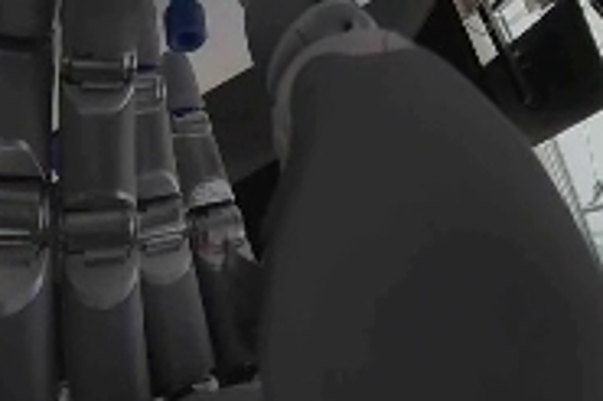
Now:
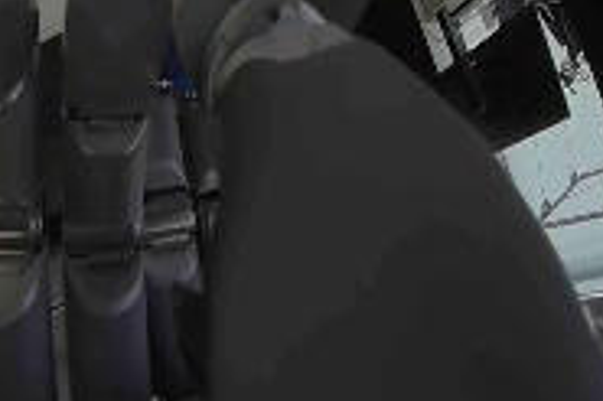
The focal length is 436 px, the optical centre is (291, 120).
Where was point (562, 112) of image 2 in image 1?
out of view
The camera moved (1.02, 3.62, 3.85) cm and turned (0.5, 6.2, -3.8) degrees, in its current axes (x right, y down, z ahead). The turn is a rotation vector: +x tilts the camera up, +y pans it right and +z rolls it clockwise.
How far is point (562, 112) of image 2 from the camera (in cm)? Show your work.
Match in image 1: out of view, so can't triangulate
Depth by eye: about 126.8 cm
